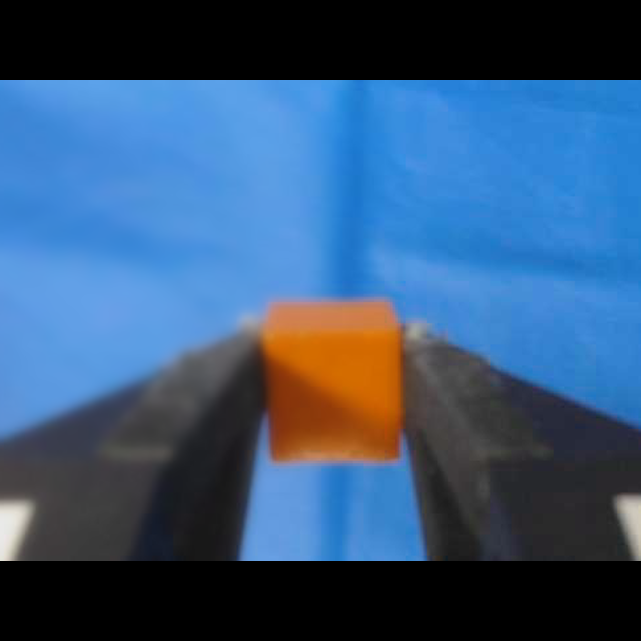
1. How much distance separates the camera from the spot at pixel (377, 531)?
16.1 in from the camera.
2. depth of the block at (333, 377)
About 5.9 in.
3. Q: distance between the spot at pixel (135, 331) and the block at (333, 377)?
Around 10.1 in.
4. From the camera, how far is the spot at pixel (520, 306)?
15.4 in, roughly.
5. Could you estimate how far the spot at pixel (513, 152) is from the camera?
14.8 in or so.
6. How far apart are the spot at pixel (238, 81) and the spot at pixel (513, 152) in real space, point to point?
Straight line: 4.9 in.
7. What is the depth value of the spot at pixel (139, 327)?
15.4 in.
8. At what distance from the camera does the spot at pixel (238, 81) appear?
About 14.6 in from the camera.
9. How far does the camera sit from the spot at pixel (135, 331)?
Close to 15.5 in.
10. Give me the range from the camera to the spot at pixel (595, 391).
It's about 15.7 in away.
